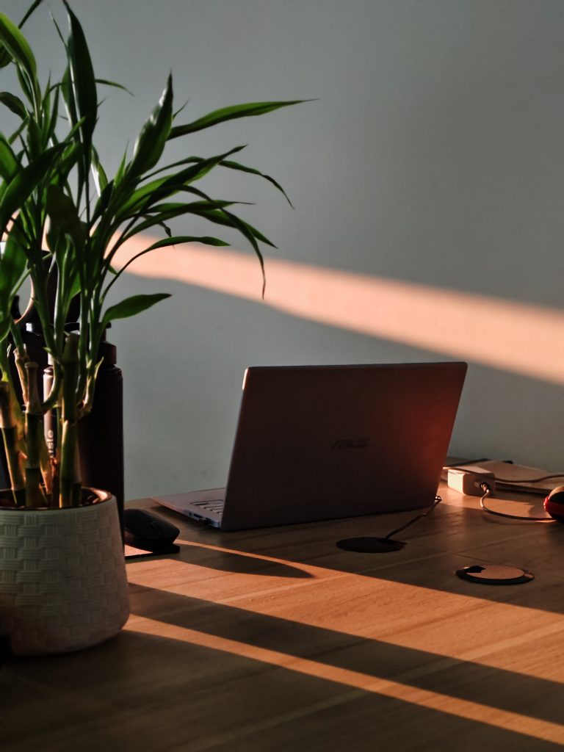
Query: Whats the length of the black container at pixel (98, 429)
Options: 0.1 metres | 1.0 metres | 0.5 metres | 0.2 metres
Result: 0.2 metres
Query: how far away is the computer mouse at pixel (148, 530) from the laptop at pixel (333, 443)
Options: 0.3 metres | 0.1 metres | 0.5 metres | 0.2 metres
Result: 0.3 metres
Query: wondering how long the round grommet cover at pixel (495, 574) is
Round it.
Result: 0.1 metres
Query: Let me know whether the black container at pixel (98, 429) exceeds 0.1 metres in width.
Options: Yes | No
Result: No
